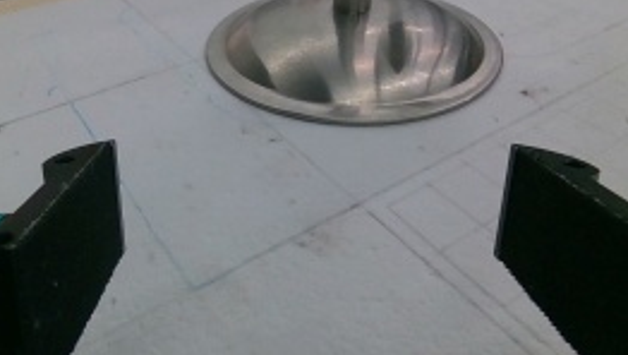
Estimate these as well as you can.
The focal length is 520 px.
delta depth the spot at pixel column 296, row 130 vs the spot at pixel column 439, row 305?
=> about 63mm
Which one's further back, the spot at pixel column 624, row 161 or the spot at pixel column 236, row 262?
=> the spot at pixel column 624, row 161
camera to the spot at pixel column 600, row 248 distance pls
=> about 80mm
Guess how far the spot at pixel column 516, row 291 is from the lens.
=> about 158mm
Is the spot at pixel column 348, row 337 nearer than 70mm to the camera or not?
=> no
